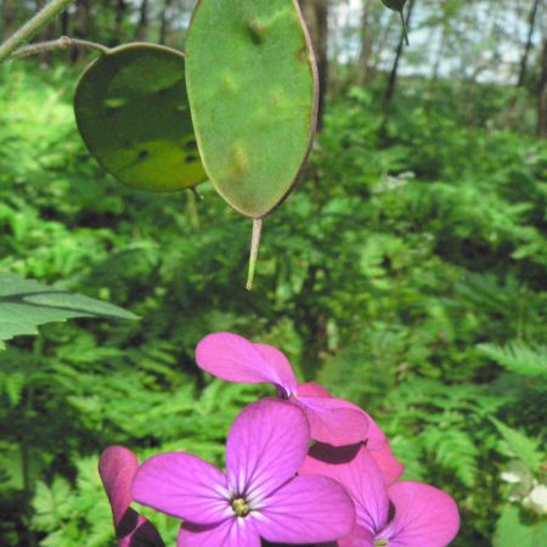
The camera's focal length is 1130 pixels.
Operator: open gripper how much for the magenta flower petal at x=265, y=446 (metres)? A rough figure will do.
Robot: 0.01 m
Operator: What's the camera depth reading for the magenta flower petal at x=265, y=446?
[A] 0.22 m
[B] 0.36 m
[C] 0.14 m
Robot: [C]
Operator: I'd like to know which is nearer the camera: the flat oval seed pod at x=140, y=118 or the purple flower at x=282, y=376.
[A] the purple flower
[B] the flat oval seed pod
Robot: [A]
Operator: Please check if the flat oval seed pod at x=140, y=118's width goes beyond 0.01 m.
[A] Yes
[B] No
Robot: [A]
